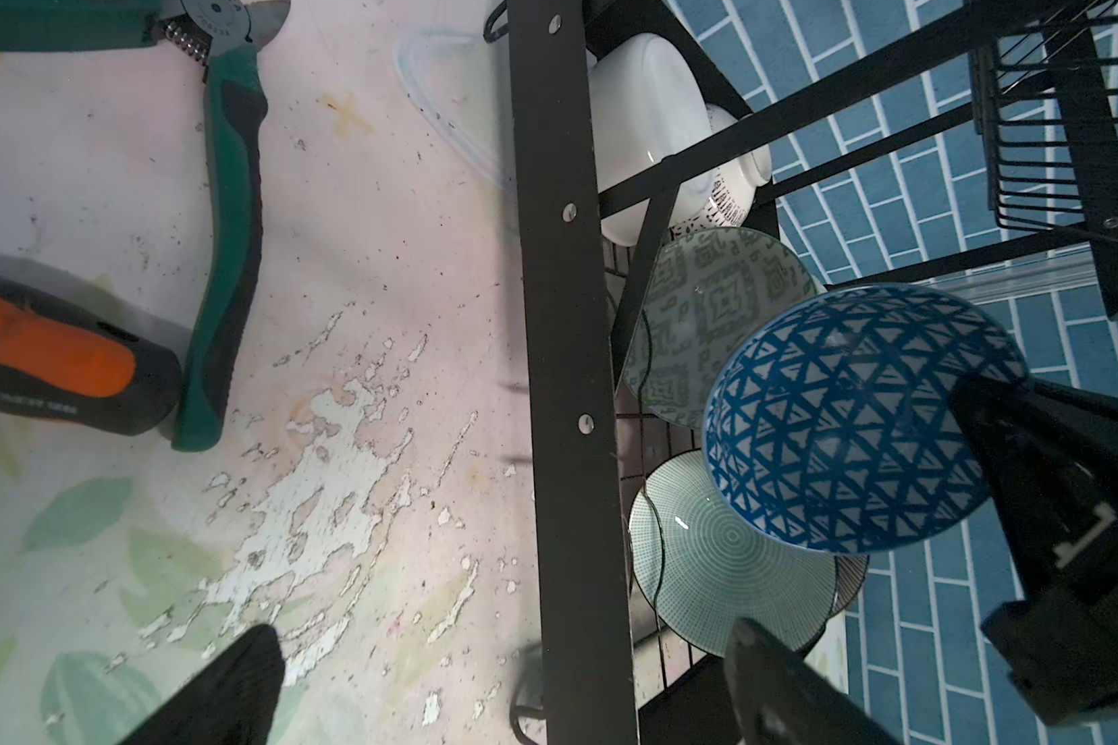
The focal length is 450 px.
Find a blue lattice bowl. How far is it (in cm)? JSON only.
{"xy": [838, 454], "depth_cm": 20.6}
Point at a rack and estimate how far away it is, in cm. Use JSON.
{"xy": [577, 5], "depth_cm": 22.2}
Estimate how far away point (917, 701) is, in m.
0.611
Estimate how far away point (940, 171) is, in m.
0.573
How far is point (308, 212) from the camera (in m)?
0.194
